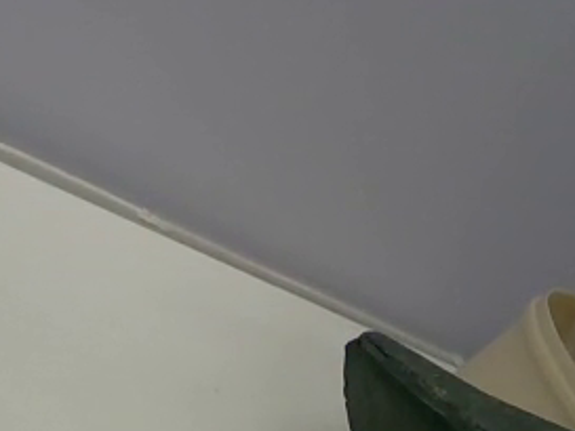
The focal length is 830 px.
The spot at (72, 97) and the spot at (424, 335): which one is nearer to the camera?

The spot at (72, 97)

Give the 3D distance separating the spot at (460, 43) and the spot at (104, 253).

15.8 in

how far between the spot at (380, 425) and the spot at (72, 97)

27.7 in

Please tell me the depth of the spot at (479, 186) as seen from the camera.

38.3 in

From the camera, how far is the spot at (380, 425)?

5.3 in

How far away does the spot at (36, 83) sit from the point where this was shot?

30.1 in

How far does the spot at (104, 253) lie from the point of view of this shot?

30.2 in

